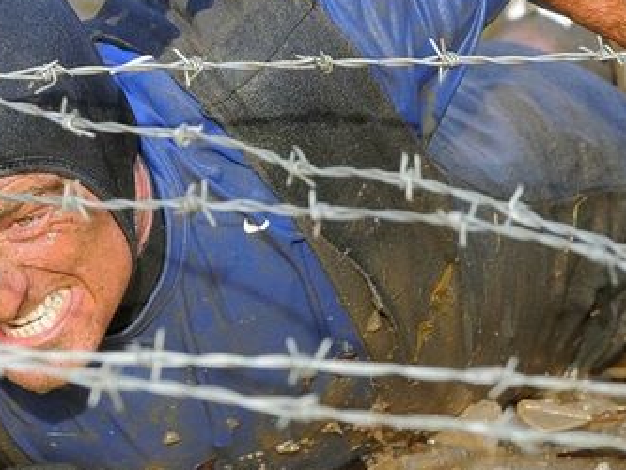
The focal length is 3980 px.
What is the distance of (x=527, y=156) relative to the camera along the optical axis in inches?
365

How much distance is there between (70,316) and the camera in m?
7.50

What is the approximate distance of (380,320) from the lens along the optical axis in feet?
27.6

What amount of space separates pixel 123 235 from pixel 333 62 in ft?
2.02

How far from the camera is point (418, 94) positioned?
28.0ft

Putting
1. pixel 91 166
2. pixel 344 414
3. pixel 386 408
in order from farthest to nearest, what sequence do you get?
pixel 386 408 > pixel 91 166 > pixel 344 414

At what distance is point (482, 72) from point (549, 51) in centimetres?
118

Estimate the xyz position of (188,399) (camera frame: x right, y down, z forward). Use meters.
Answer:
(-0.26, 0.34, 8.26)

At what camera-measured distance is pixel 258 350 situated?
8178 mm

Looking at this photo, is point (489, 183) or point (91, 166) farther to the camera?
point (489, 183)

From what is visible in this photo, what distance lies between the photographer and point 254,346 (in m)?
8.18

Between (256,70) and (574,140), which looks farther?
(574,140)

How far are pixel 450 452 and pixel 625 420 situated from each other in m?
0.63

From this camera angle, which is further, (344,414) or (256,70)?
(256,70)

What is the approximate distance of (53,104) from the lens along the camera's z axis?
7.39 m

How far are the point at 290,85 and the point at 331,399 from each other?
94cm

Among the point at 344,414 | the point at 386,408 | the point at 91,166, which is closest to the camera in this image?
the point at 344,414

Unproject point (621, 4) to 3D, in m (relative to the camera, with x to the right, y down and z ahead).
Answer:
(0.67, -0.50, 8.60)

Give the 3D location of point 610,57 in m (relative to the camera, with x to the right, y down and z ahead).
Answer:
(0.52, -0.31, 7.00)

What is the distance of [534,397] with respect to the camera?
9.94 m

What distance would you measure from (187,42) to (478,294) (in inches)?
43.7

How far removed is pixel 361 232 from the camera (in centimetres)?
817

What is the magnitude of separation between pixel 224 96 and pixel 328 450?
3.93 ft
